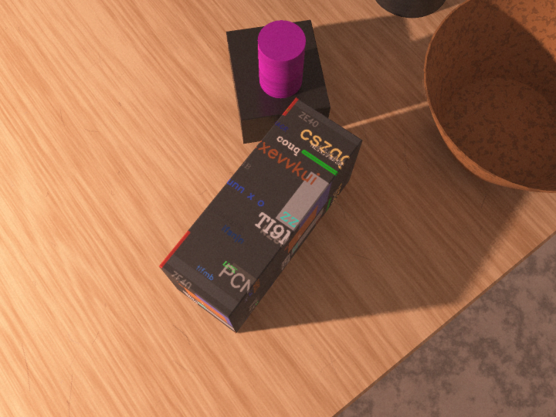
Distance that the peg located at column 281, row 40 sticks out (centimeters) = 4.7 centimetres
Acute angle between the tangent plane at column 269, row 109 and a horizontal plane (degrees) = 0 deg
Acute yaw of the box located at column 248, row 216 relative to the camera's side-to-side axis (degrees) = 54 deg
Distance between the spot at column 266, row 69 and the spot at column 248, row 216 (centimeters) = 10.3 centimetres
